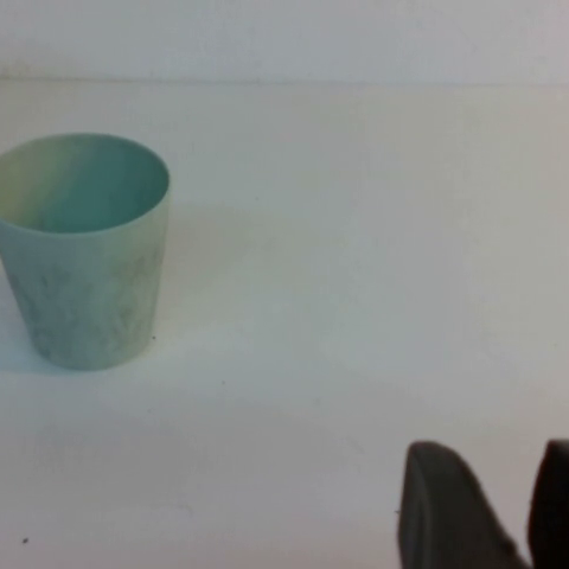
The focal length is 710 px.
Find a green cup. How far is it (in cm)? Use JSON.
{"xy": [77, 202], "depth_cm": 33.6}
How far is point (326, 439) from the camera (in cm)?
30.2
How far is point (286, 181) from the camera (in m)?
0.460
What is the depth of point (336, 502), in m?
0.279
